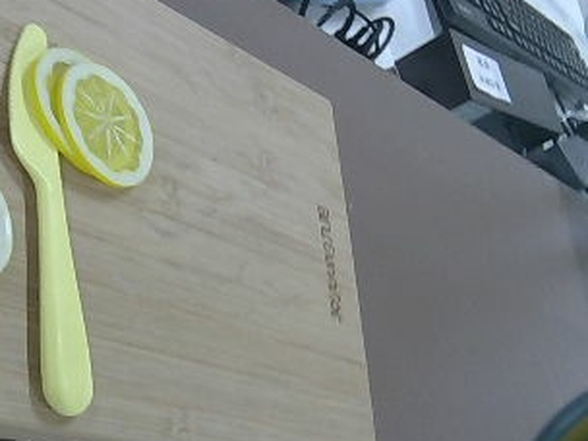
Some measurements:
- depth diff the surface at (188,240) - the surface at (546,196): -428 mm.
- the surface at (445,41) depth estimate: 925 mm.
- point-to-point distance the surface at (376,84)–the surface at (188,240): 290 mm.
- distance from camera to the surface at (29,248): 347 mm.
